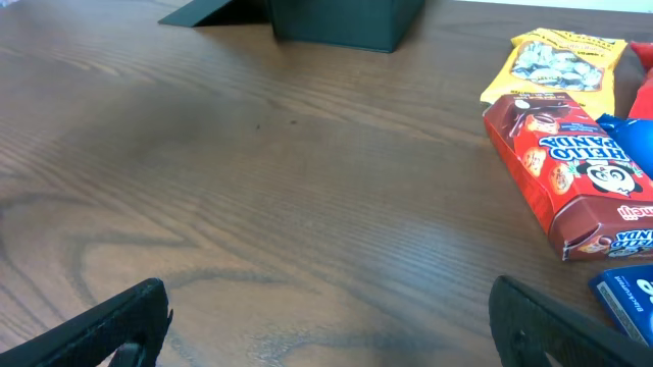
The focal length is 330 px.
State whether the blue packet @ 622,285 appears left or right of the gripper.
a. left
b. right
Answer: b. right
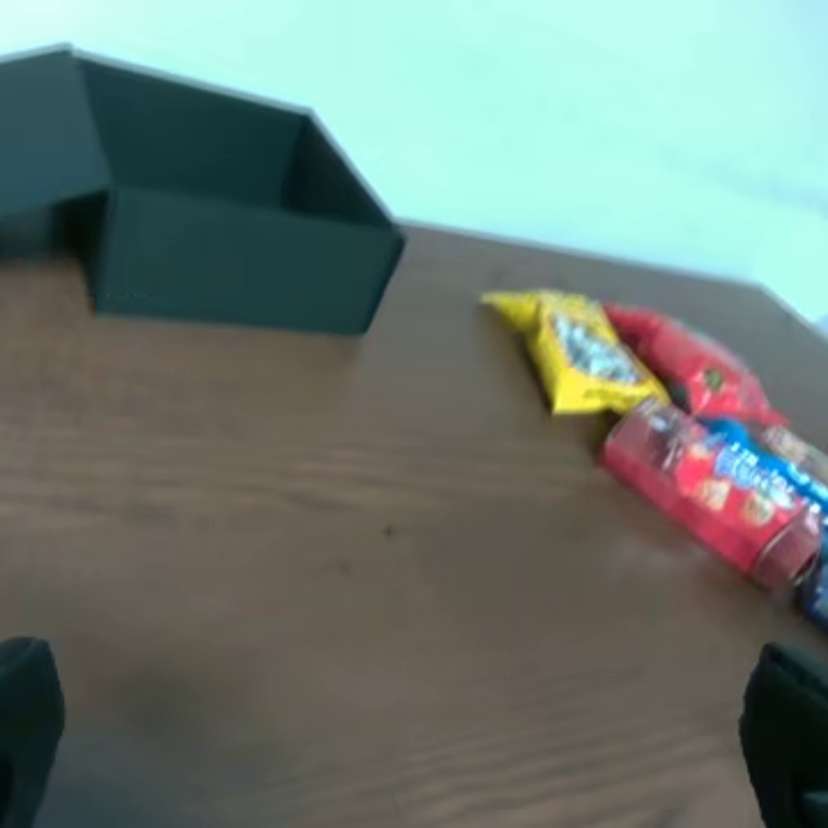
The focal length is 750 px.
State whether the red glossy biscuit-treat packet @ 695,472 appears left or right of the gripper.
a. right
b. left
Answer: a. right
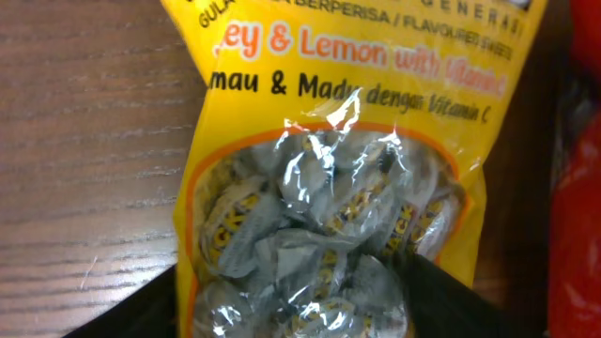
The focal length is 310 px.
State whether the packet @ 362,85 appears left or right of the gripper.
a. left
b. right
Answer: b. right
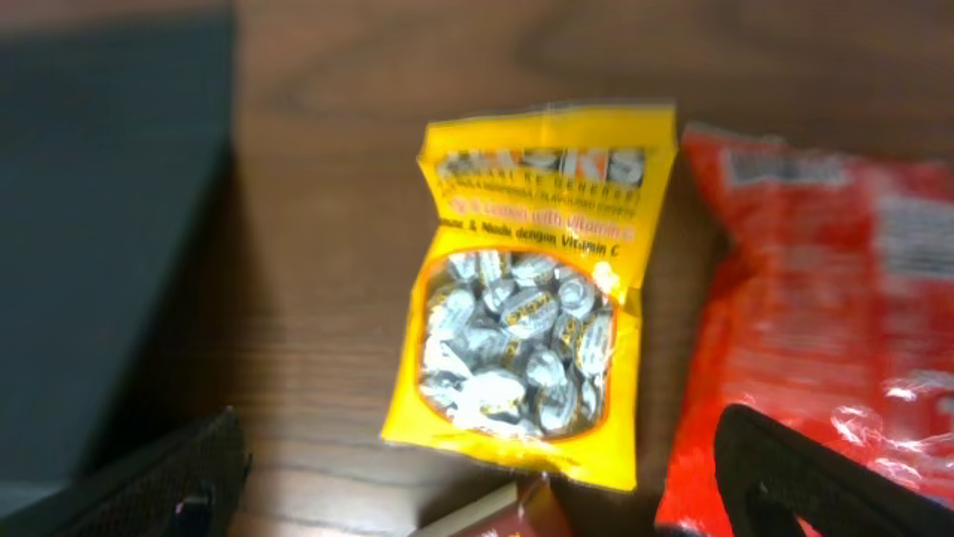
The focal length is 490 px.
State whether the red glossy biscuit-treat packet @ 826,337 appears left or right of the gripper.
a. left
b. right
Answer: b. right
